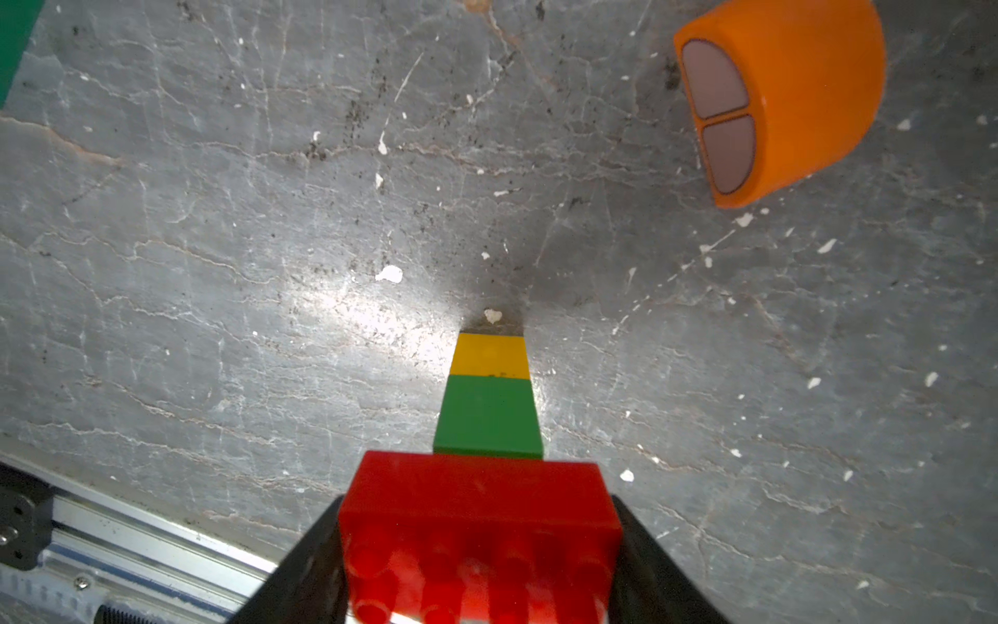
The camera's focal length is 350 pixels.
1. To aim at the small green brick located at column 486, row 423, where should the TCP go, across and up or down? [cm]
right: 0.1 cm and up: 1.0 cm
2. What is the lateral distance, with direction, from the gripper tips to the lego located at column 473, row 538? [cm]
left: 0.2 cm
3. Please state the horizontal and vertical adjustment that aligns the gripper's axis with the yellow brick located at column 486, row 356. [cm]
right: 0.1 cm and up: 0.7 cm
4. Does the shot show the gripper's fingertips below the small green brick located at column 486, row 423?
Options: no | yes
yes
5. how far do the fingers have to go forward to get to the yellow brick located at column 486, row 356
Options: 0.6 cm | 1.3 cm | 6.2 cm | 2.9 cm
6.2 cm
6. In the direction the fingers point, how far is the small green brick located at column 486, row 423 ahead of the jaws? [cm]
2.1 cm
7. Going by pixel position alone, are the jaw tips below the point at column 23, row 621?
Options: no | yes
no
